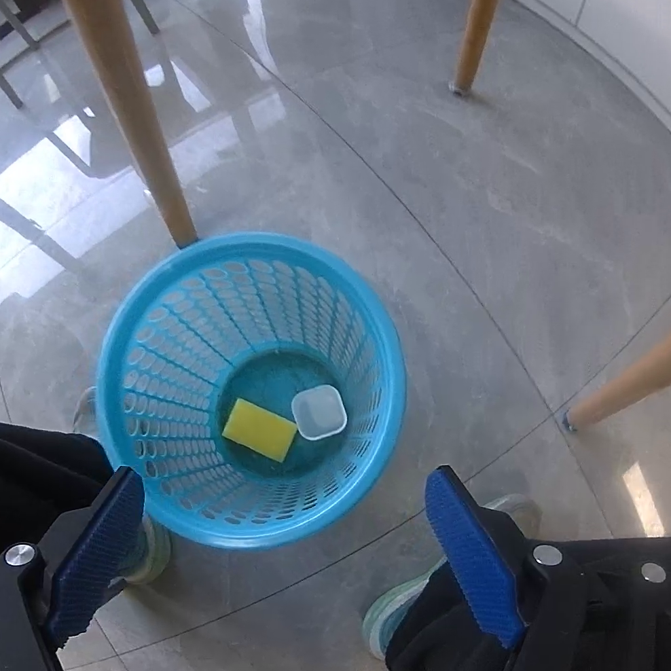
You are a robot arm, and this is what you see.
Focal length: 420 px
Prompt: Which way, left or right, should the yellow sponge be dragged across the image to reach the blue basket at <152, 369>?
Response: left

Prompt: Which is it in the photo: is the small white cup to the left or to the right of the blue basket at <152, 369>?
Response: right

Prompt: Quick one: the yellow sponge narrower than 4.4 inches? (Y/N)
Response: Y

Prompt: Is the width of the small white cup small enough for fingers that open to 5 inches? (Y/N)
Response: Y

